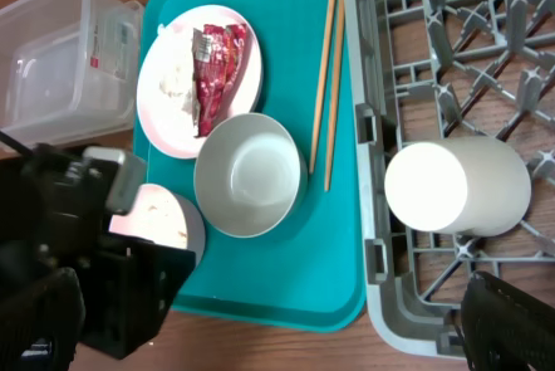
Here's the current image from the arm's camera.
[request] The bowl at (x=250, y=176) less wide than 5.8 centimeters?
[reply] no
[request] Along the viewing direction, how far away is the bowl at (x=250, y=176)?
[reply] approximately 43.8 centimeters
